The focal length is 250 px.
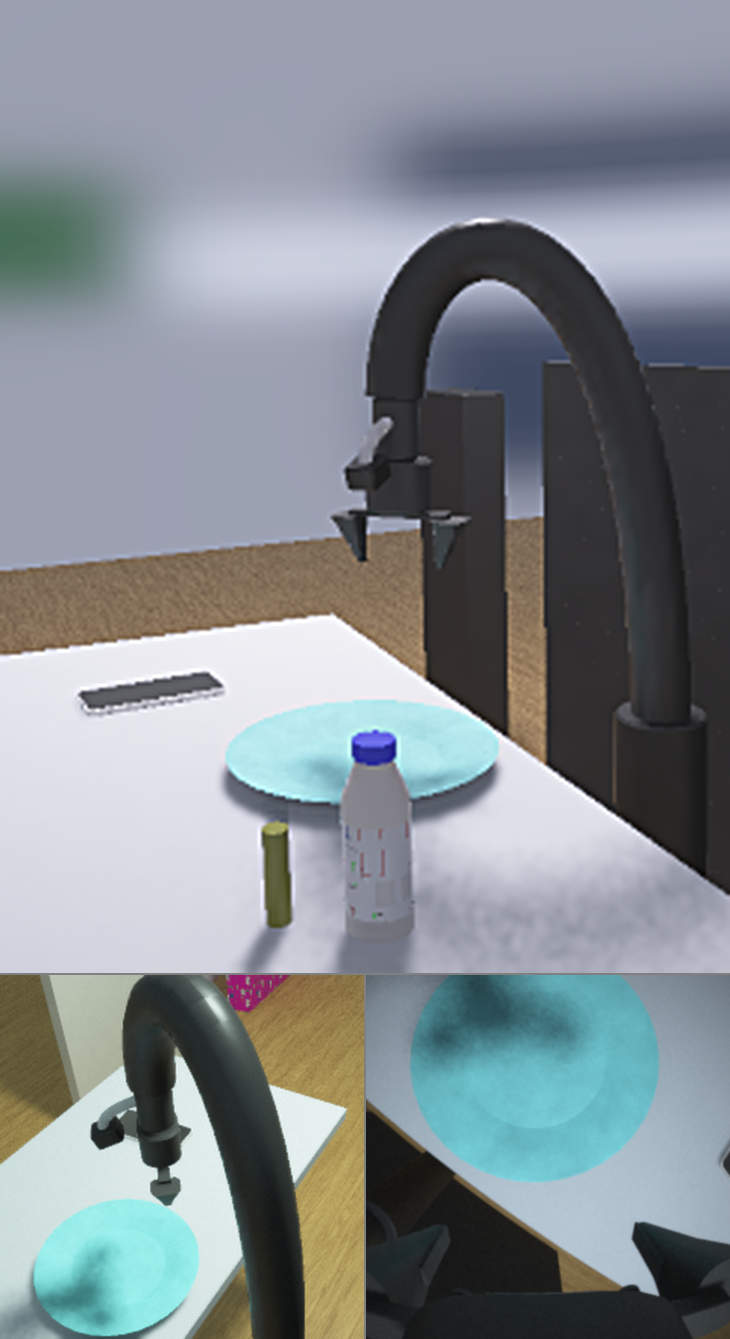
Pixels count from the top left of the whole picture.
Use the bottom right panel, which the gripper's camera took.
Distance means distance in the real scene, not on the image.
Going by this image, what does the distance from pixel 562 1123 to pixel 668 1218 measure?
195mm

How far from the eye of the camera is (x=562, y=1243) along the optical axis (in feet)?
1.00

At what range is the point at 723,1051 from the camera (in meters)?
0.25

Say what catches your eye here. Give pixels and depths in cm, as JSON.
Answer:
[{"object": "plate", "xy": [535, 1062], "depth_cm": 24.1}]

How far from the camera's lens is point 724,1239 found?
32.5 cm

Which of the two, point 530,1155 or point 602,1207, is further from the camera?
point 602,1207

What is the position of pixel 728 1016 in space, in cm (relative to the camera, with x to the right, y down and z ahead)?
(24.0, -18.8, 23.2)

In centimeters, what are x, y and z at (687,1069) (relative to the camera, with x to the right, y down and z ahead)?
(16.6, -10.5, 25.2)

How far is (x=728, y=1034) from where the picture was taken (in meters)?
0.24

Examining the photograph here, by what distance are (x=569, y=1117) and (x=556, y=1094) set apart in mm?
27

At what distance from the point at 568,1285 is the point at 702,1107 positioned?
1151mm

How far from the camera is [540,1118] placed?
0.26 metres

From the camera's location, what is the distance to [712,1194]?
0.982 feet

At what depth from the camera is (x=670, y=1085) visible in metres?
0.26

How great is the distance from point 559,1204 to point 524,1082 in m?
0.14

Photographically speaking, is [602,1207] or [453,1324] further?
[602,1207]

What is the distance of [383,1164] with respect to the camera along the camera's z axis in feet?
2.26
